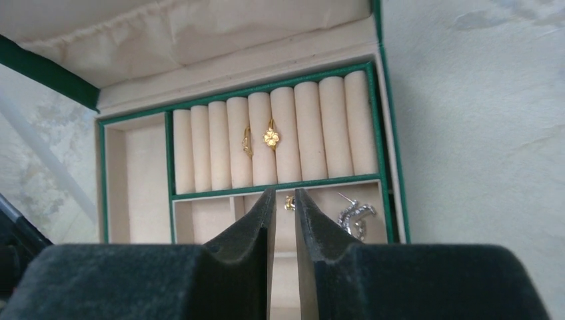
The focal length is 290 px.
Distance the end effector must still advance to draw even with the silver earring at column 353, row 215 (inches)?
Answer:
0.2 inches
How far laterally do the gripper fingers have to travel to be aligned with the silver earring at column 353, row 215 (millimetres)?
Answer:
right by 42 millimetres
